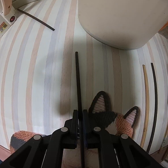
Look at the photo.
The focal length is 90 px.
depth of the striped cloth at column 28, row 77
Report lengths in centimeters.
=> Approximately 12.4 centimetres.
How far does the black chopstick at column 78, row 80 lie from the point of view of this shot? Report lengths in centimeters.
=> Approximately 12.5 centimetres.
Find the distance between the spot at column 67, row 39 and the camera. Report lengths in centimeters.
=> Approximately 13.6 centimetres.
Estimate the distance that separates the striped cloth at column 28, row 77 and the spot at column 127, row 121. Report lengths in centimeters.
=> Approximately 17.6 centimetres.
